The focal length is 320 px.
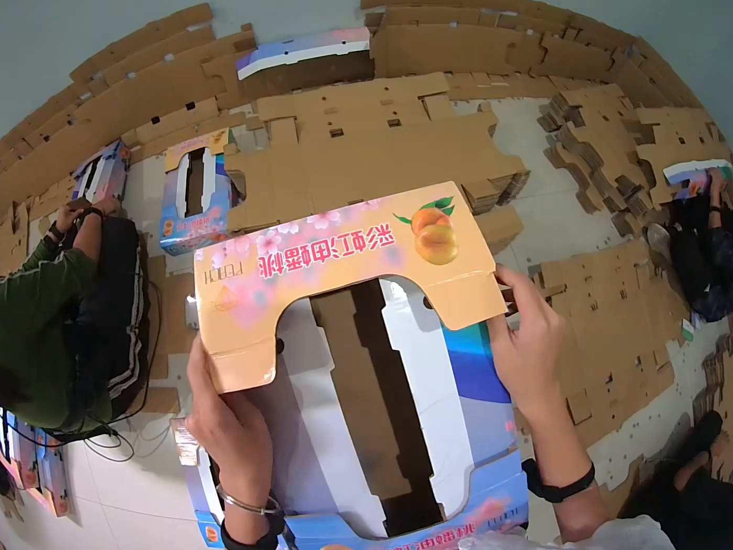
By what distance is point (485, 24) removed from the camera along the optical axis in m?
0.98

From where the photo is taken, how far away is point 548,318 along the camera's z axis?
0.24 m

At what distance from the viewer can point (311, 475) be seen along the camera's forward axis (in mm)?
255

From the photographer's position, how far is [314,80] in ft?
3.72

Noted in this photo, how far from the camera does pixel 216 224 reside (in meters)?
0.82

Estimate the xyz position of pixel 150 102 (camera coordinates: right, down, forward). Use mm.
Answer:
(-871, -681, 932)

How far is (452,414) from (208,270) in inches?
9.89

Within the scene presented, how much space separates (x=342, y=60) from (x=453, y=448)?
1222 mm

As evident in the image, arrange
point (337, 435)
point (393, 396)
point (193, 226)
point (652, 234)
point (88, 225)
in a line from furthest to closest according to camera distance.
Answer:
point (652, 234), point (193, 226), point (88, 225), point (393, 396), point (337, 435)

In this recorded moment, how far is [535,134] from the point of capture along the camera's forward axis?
109.8 cm

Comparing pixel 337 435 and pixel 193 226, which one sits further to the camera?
pixel 193 226

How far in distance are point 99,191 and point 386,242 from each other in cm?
111.4

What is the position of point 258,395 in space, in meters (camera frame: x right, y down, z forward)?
(-0.095, 0.108, 0.260)

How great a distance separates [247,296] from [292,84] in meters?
1.22

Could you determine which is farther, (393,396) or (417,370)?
(393,396)

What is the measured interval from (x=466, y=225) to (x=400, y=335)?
10.8 cm

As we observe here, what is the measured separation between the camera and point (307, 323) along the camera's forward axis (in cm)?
26.5

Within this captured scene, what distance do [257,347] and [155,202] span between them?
3.635 ft

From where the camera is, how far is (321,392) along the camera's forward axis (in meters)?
0.26

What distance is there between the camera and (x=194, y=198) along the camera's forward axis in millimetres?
857

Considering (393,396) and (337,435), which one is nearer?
(337,435)

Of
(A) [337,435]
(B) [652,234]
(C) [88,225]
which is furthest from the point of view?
(B) [652,234]

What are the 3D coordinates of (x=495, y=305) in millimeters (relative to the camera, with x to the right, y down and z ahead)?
(103, 25, 240)
